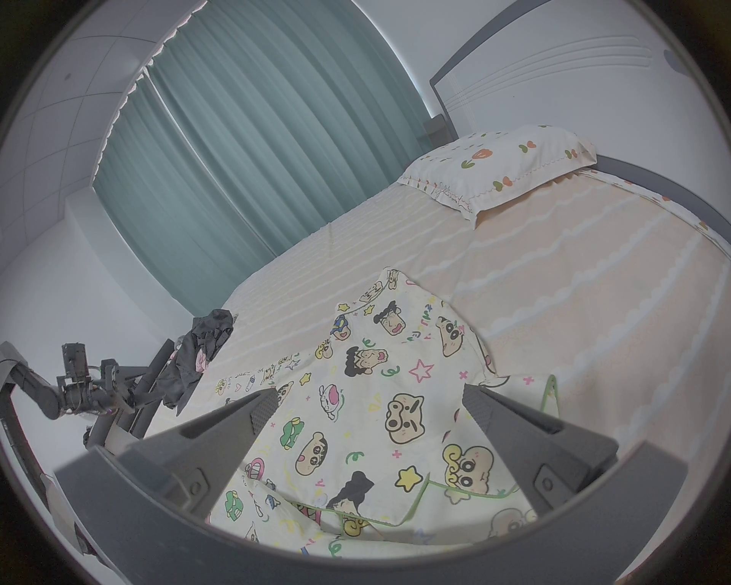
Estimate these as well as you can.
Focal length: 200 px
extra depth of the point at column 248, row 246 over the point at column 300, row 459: 1418 mm
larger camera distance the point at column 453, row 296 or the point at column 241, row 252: the point at column 241, row 252
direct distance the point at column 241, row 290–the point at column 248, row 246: 519 mm
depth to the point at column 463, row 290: 252 mm
